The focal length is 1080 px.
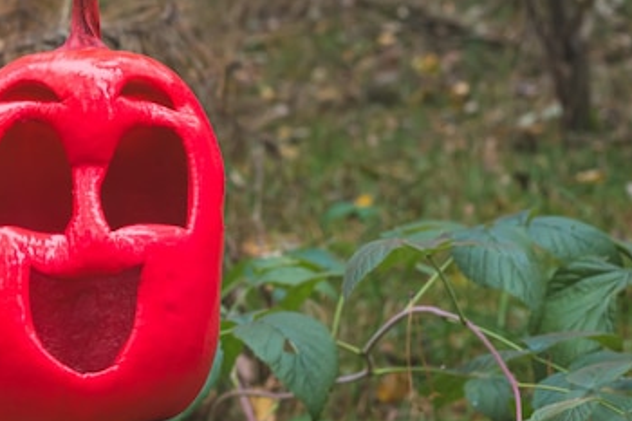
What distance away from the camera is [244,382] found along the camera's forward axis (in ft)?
7.96

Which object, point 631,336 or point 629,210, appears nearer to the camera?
point 631,336

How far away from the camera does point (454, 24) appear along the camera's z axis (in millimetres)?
5889

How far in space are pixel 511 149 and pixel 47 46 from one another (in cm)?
235

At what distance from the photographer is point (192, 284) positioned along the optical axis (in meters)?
1.24

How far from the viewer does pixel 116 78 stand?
1.26 m

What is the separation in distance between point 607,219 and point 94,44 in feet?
7.69

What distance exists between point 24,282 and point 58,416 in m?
0.15

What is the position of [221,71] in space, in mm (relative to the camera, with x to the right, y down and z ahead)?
(-251, -368, 2827)

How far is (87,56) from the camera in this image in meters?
1.28

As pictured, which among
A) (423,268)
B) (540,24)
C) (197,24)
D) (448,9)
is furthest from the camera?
(448,9)

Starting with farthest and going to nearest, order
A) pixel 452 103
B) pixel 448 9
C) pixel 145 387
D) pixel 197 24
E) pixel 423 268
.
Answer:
pixel 448 9 > pixel 452 103 > pixel 197 24 > pixel 423 268 > pixel 145 387

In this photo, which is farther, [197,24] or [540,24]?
[540,24]

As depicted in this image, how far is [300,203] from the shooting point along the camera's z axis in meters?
3.97

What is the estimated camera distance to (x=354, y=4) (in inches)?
255

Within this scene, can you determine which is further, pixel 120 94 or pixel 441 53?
pixel 441 53

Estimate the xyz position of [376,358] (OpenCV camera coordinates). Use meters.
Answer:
(0.15, 0.38, 2.77)

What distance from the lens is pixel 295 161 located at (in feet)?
14.9

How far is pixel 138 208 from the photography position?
146cm

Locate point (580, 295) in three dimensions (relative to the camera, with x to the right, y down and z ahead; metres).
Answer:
(0.39, 0.12, 1.60)

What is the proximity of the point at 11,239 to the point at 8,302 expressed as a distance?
71 mm

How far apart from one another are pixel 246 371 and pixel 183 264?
1300 millimetres

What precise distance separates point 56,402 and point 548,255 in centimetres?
207
